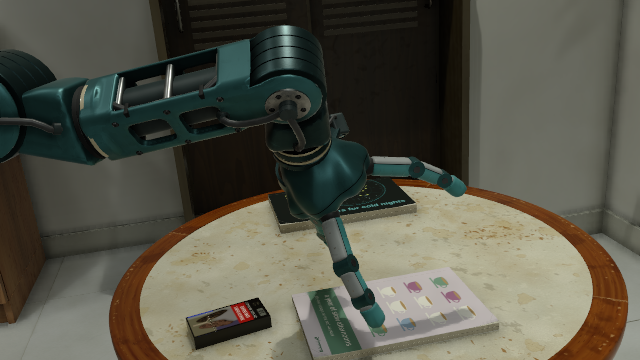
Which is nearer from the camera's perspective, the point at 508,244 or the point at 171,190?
the point at 508,244

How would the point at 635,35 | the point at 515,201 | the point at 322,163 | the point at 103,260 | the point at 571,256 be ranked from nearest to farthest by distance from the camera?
the point at 322,163, the point at 571,256, the point at 515,201, the point at 635,35, the point at 103,260

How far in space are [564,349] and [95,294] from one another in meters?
1.44

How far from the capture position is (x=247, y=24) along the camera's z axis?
4.819 ft

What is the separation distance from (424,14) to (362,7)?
0.567ft

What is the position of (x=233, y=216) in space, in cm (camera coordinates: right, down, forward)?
(-14.4, 6.1, 99.1)

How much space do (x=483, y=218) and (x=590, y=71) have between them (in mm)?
987

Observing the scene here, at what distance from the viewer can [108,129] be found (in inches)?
19.66

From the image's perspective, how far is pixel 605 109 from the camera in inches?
67.78

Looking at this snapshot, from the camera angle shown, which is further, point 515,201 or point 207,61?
point 515,201

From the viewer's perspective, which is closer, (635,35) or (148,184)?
(635,35)

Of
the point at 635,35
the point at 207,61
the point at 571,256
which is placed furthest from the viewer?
the point at 635,35

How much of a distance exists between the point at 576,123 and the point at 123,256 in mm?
1456

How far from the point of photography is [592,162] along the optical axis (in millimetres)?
1770

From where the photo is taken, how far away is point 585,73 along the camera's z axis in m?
1.67

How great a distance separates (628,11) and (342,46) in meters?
0.79

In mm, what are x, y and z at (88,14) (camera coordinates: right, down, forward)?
(-687, -491, 1771)

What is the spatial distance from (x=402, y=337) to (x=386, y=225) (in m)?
0.31

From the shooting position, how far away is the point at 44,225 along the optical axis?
1.94 meters

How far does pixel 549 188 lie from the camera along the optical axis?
1.77 m

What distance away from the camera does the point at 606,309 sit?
2.161 feet

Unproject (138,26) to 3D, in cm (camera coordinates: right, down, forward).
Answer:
(-55.1, -46.6, 181.1)

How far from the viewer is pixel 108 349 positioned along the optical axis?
4.779 ft
